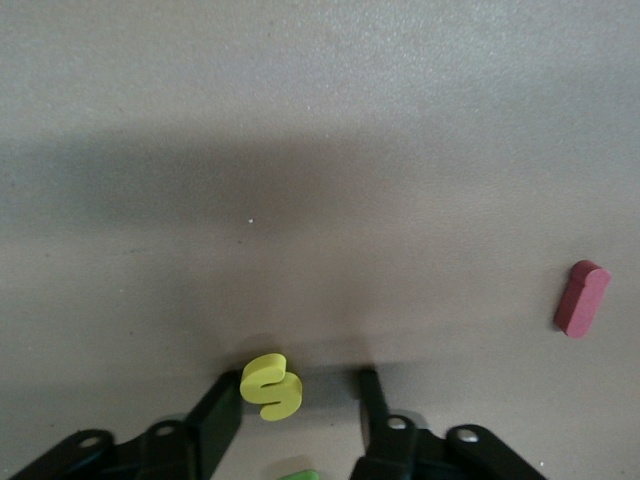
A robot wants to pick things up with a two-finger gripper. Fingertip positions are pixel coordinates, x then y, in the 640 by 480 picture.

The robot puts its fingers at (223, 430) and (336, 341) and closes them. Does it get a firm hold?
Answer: Yes

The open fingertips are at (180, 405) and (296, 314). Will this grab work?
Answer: No

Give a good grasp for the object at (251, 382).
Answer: [[227, 384], [318, 383]]

